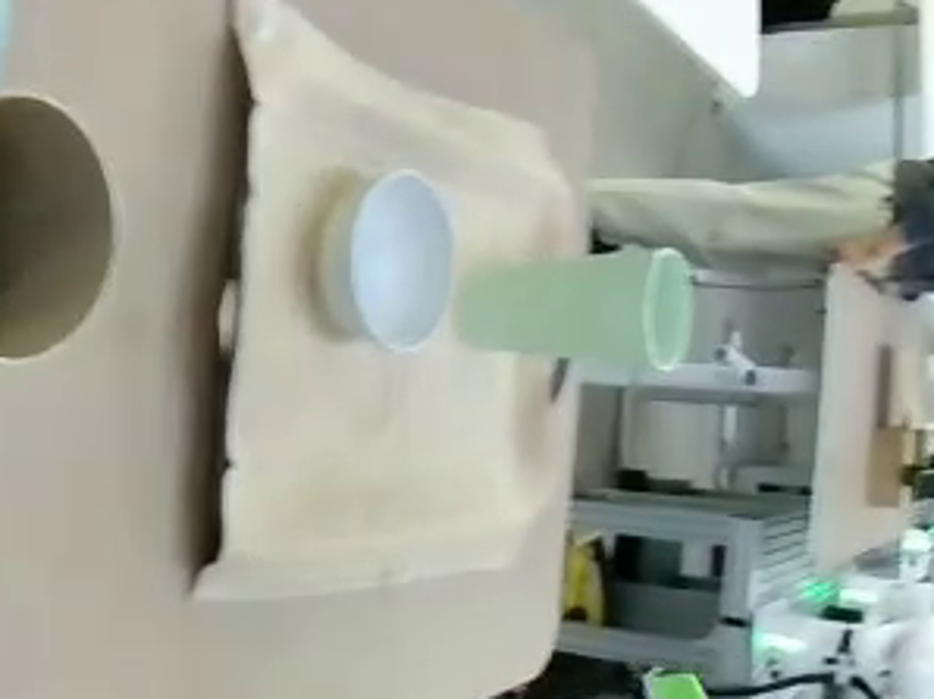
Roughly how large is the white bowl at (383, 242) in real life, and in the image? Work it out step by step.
True size: about 10.9 cm
Edge pixels: (385, 177), (385, 346)
Size in the image = 346 - 177 = 169 px
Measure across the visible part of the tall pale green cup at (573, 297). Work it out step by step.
True size: about 6.9 cm
Edge pixels: (573, 261), (573, 358)
Size in the image = 358 - 261 = 97 px
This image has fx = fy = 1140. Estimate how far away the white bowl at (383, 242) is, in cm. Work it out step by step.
Distance = focal length * true size / size in the image = 1140 * 10.9 / 169 = 73.5 cm
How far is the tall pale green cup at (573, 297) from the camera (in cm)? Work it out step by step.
Distance = focal length * true size / size in the image = 1140 * 6.9 / 97 = 81.1 cm
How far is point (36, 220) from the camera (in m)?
0.40
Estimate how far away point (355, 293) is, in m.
0.67
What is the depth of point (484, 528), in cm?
88.3
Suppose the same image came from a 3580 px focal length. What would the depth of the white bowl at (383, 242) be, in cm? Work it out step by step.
Distance = focal length * true size / size in the image = 3580 * 10.9 / 169 = 230.9 cm
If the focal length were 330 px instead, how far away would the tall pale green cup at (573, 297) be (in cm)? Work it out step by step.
Distance = focal length * true size / size in the image = 330 * 6.9 / 97 = 23.5 cm
